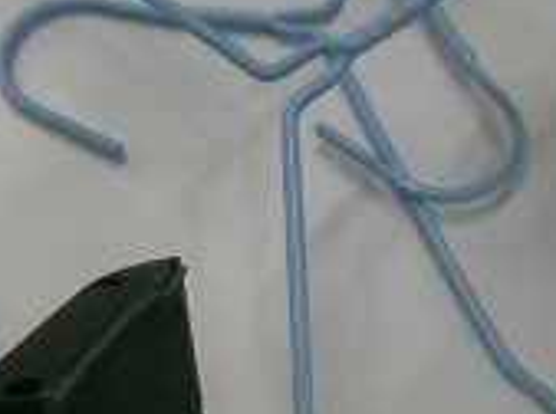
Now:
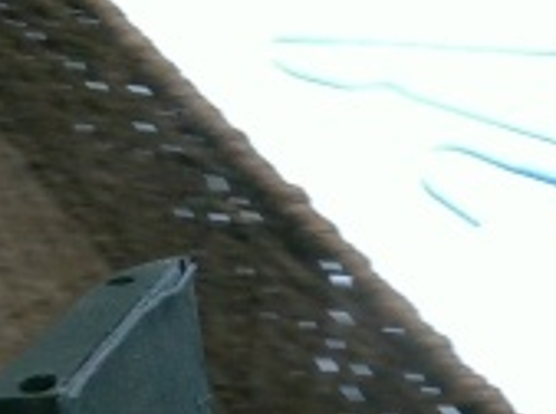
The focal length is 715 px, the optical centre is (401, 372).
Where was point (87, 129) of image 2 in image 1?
out of view
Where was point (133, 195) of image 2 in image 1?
out of view
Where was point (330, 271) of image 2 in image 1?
out of view
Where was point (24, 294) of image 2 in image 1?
out of view
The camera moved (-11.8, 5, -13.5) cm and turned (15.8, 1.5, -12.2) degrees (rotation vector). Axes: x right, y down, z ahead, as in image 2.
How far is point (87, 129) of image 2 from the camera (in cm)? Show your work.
Same point in image 1: out of view, so can't triangulate
Depth by eye ≈ 23.3 cm
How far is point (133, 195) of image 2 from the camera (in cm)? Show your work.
Same point in image 1: out of view, so can't triangulate
Depth by eye ≈ 23.1 cm
